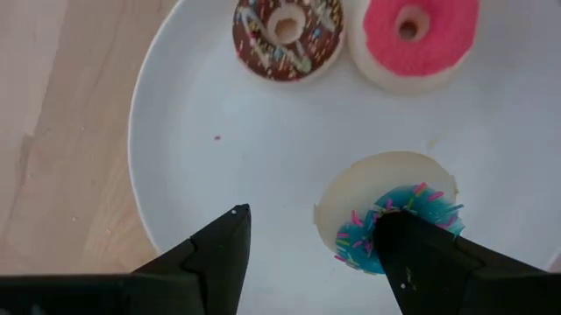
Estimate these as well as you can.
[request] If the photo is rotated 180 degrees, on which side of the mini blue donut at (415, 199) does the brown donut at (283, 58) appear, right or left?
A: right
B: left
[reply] A: right
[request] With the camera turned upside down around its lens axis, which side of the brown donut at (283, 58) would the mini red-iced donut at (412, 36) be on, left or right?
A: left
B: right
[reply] A: left
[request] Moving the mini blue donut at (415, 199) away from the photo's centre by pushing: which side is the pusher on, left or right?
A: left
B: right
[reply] A: left
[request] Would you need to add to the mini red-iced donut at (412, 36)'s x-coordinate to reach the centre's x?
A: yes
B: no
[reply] B: no
